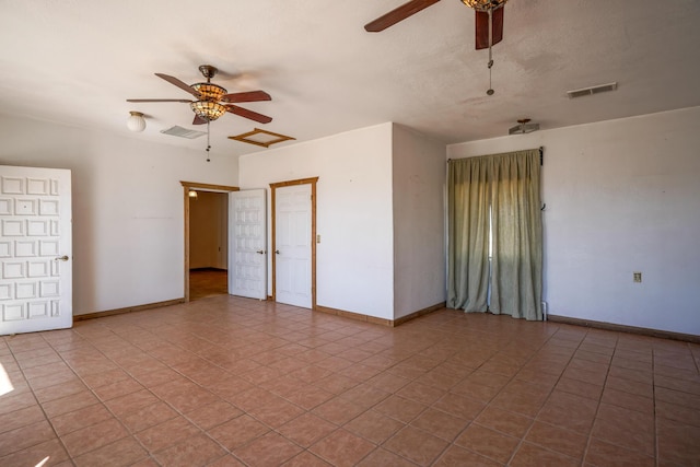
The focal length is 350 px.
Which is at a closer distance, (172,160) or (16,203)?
(16,203)

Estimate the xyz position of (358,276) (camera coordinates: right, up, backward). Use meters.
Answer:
(0.12, -0.64, -5.26)

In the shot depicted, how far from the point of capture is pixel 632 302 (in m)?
4.63

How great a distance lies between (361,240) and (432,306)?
1.72 meters

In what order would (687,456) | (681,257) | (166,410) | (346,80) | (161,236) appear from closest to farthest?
(687,456)
(166,410)
(346,80)
(681,257)
(161,236)

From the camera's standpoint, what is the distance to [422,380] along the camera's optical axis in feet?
10.5

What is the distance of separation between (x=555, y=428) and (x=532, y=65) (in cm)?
299

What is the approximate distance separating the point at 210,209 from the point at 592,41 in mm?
10689

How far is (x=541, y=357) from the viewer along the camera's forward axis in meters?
3.77

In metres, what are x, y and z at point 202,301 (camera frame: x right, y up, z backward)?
(-2.78, -1.28, -6.59)

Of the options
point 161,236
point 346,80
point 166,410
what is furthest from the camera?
point 161,236

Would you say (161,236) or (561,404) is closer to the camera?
(561,404)

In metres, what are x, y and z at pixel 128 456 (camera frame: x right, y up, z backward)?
(-1.35, -1.36, -2.13)

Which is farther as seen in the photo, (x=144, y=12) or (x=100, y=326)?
(x=100, y=326)

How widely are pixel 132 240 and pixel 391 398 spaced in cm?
500

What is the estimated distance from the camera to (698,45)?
2.81 metres

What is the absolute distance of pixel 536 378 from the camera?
322 cm

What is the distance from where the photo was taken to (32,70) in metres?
3.27

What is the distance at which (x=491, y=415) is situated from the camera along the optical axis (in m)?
2.61

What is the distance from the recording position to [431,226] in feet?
19.0

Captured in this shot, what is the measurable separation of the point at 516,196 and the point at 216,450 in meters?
5.08

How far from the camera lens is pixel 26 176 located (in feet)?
14.9

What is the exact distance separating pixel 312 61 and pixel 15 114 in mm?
4303
